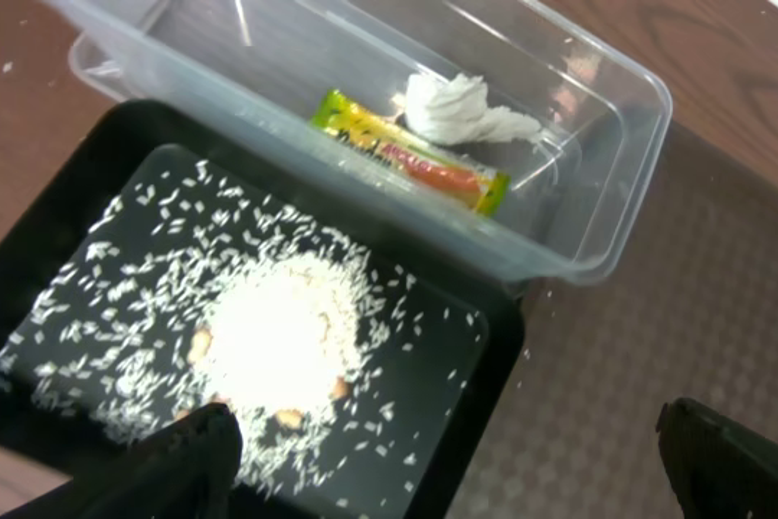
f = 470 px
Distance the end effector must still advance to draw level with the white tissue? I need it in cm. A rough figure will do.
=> The axial distance from the jaws to the white tissue is 25 centimetres.
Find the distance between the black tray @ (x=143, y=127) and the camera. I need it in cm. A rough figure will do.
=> In camera coordinates, the black tray has a depth of 28 centimetres.
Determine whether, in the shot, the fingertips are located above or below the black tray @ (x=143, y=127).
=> The fingertips appear below the black tray @ (x=143, y=127) in the shot.
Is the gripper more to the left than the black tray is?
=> no
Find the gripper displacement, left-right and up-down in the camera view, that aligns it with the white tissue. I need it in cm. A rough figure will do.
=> In the plane at right angles to the fingers, the tool must move to align with the white tissue by 0 centimetres right and 2 centimetres up.
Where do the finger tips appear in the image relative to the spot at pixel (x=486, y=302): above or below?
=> In the image, the finger tips are below the spot at pixel (x=486, y=302).
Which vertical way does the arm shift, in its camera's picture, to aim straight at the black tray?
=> Pointing the TCP at the black tray means moving it in the image up.
